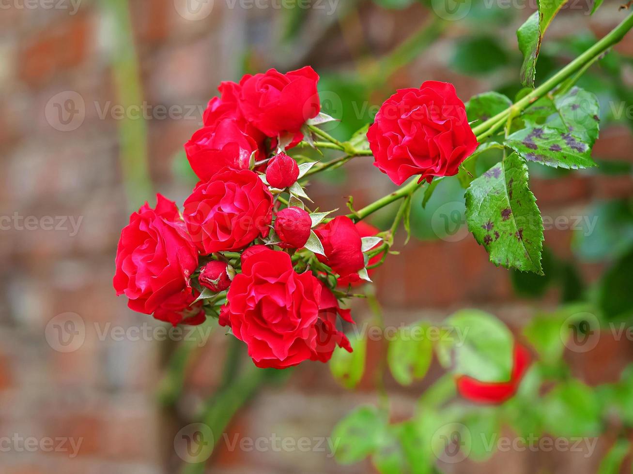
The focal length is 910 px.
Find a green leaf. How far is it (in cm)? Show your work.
Location: (506, 216)
Opposite edges: (494, 167), (520, 269)
Size in pixels = √((520 - 494)² + (269 - 167)²) = 105 px
Physical size ≈ 4.4 cm
Depth = focal length × physical size / size in pixels = 910 × 4.4 / 105 = 38.1 cm
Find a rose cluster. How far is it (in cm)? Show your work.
Location: (270, 218)
Opposite edges: (154, 315), (447, 84)
Size in pixels = √((447 - 154)² + (315 - 84)²) = 373 px
Physical size ≈ 15.9 cm
Depth = focal length × physical size / size in pixels = 910 × 15.9 / 373 = 38.8 cm
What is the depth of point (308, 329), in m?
0.377
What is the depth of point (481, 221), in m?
0.386
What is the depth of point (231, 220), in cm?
36.8
